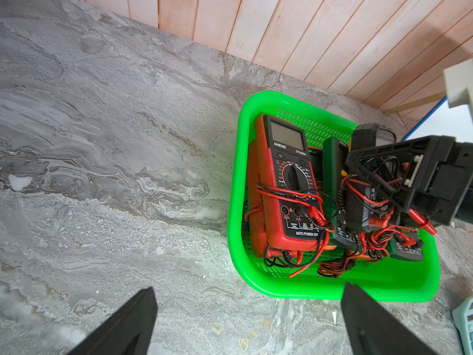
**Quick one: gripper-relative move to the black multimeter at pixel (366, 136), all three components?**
Right by 0.150 m, then up by 0.022 m, then forward by 0.188 m

